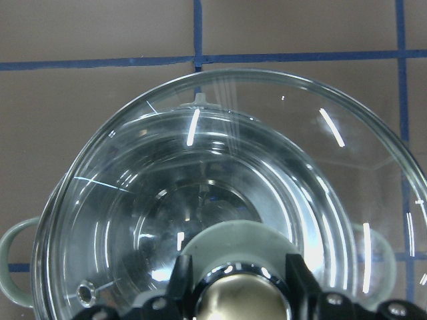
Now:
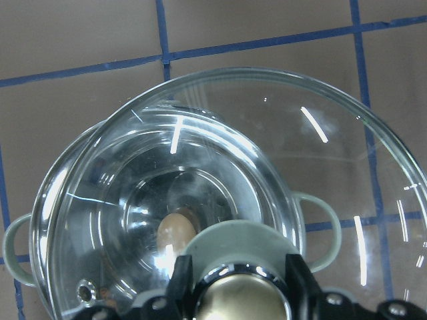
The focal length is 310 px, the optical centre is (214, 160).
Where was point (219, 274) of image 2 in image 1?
moved
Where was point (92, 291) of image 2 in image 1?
moved
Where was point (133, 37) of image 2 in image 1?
[164, 34]
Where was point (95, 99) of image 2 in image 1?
[114, 95]
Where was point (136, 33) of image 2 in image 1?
[168, 29]
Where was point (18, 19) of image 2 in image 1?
out of view
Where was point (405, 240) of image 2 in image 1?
out of view
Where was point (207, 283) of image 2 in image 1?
moved
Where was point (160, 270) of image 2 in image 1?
hidden
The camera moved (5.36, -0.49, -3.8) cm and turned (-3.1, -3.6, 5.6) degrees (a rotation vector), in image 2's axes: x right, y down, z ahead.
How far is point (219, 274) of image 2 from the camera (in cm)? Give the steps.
Same point in image 1: it moved, so can't triangulate
Depth ≈ 13.5 cm
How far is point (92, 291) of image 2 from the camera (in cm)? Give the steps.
Same point in image 1: it moved, so can't triangulate
Depth ≈ 22.0 cm
